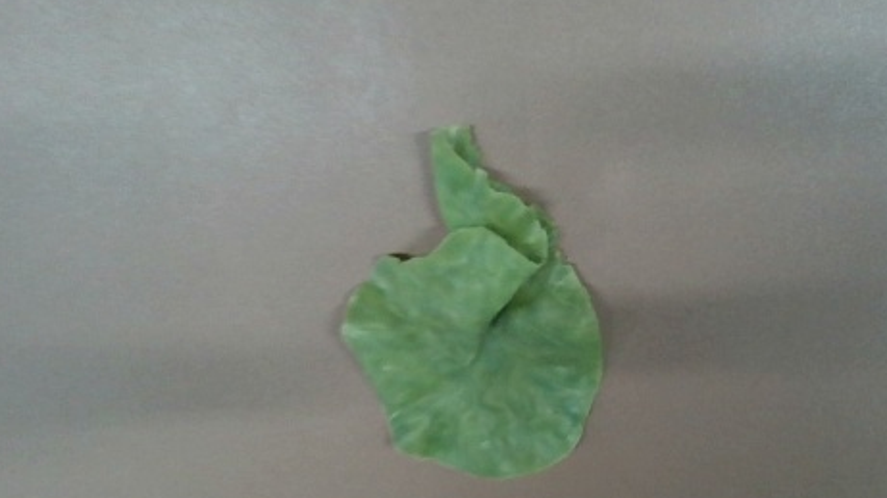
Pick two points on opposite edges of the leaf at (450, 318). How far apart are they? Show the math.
Physical span ≈ 9.7 cm
Edge pixels: (359, 362), (566, 263)
Span in pixels = √((566 - 359)² + (362 - 263)²) = 229 px
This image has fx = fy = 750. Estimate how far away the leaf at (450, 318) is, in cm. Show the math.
Distance = focal length × physical span / span in pixels = 750 × 9.7 / 229 = 31.8 cm
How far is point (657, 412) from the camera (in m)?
0.335
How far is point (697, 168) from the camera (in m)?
0.304
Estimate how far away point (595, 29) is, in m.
0.287
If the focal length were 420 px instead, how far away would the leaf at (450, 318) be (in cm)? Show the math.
Distance = focal length × physical span / span in pixels = 420 × 9.7 / 229 = 17.8 cm
